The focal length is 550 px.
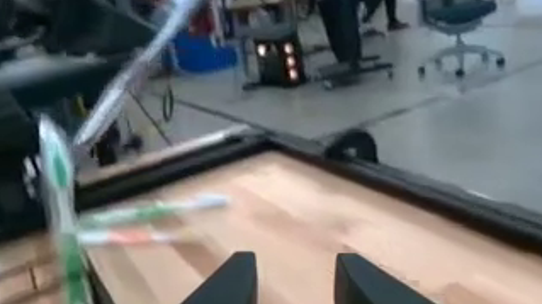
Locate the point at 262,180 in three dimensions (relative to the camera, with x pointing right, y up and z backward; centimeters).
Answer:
(-1.2, -3.8, -71.7)

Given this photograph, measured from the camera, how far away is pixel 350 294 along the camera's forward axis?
8.8 cm

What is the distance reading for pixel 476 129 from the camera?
3471 millimetres

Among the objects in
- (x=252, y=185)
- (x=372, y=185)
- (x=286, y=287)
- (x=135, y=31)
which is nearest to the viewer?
(x=135, y=31)

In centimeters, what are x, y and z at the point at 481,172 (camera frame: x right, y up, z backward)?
(107.2, -10.8, -285.8)

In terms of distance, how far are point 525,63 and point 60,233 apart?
16.532 feet

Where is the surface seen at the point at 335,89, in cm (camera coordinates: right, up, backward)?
(58.0, 56.4, -507.4)

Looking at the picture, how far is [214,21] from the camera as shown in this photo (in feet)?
18.150

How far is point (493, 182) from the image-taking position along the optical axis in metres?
2.727

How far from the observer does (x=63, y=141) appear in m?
0.287

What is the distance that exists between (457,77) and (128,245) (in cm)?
451.3

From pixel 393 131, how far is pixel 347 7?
1.745 metres

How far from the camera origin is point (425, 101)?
4247 millimetres

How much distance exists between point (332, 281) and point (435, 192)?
0.167 m

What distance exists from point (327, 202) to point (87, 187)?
346 millimetres

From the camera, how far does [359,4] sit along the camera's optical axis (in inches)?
204.62

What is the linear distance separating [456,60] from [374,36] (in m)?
1.104

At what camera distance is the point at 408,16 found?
598.0 centimetres

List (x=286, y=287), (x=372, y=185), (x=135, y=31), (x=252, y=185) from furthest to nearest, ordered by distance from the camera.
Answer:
1. (x=252, y=185)
2. (x=372, y=185)
3. (x=286, y=287)
4. (x=135, y=31)

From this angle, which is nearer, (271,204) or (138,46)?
(138,46)

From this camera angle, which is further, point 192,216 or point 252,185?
point 252,185

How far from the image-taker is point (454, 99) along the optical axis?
417.3 cm

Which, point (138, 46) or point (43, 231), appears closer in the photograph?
point (138, 46)
